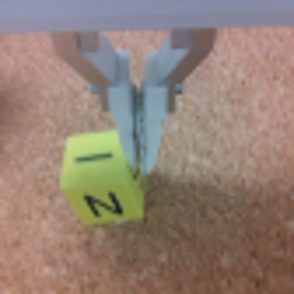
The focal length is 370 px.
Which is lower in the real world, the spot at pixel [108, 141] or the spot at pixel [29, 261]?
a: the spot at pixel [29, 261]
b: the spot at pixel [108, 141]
a: the spot at pixel [29, 261]
